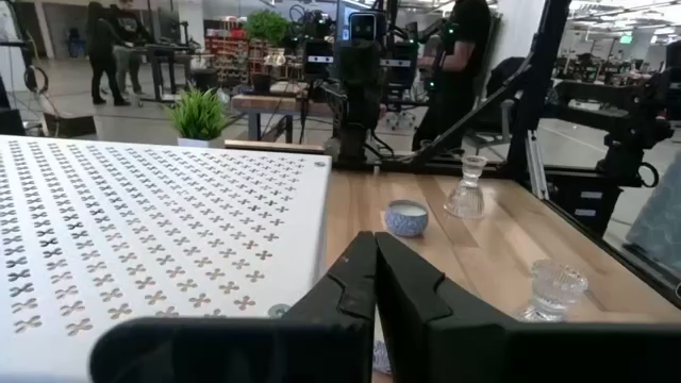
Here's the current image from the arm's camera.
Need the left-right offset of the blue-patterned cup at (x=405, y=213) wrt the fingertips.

right by 7.8 cm

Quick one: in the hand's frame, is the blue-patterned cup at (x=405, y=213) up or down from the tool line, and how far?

down by 13.6 cm

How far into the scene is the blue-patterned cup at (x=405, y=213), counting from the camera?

about 48.8 cm

